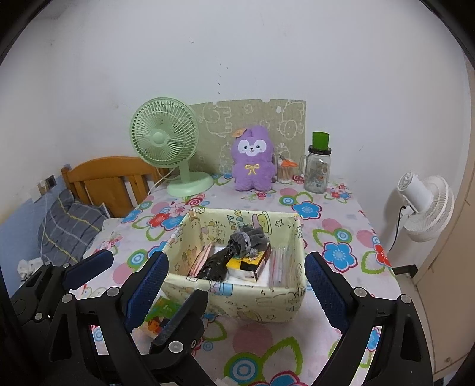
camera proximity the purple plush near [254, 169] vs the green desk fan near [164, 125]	green desk fan
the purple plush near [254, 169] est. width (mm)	121
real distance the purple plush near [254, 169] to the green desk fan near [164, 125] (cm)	29.8
